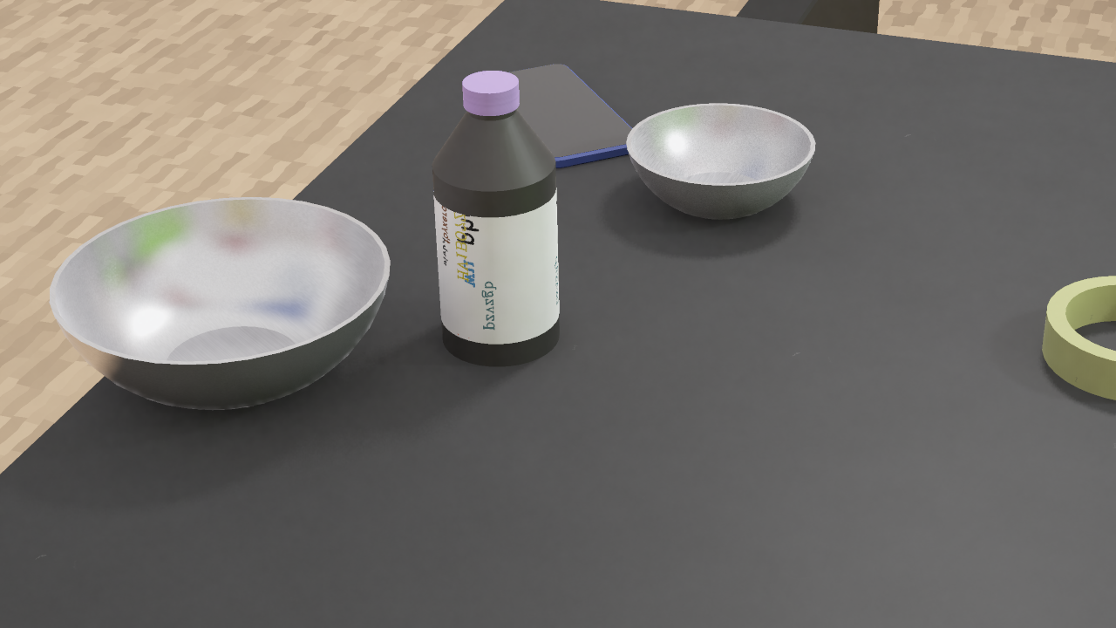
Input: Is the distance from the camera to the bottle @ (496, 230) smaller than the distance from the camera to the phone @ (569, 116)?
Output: Yes.
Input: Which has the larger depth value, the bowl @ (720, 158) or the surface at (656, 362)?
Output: The bowl @ (720, 158) sits farther back.
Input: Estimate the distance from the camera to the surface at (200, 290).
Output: It's roughly 112.2 cm from the lens.
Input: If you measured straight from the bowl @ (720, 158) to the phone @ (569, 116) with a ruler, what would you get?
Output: roughly 12.5 cm
